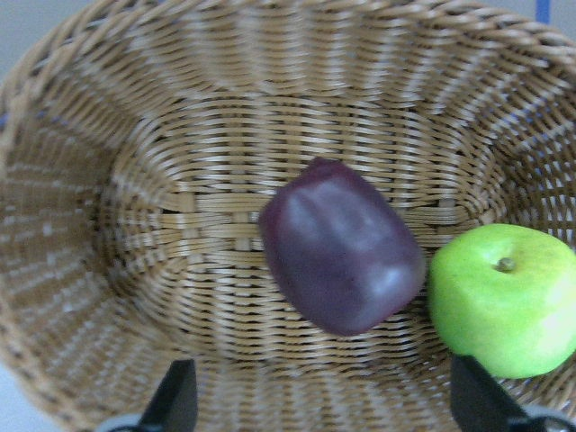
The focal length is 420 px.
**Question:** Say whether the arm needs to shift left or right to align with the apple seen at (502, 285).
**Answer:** right

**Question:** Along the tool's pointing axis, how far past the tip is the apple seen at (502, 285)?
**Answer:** 2.1in

